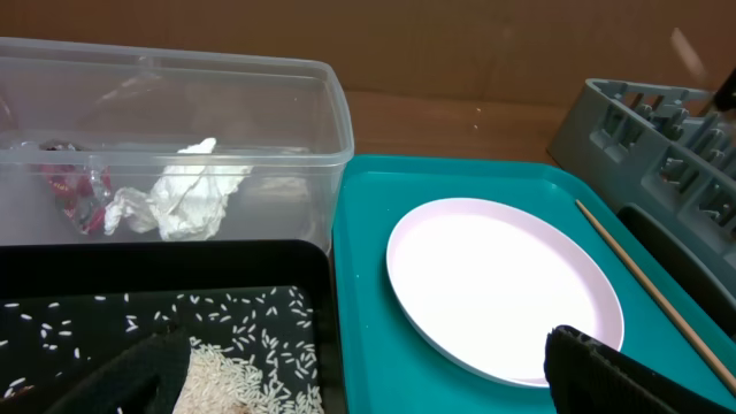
**From the wrist camera view, how far is the black tray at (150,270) from the fingertips?
[a] 33 inches [b] 4 inches [c] 9 inches [d] 17 inches**
c

**L/R offset to the round plate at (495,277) from the tips?
[a] left: 4 inches [b] right: 4 inches**
b

**Relative to my fingertips, how far to the side is the white tissue?
[a] left: 5 inches [b] right: 5 inches**
a

**Along the approach direction, how far is the white tissue past the fingertips?
[a] 4 inches [b] 6 inches**
b

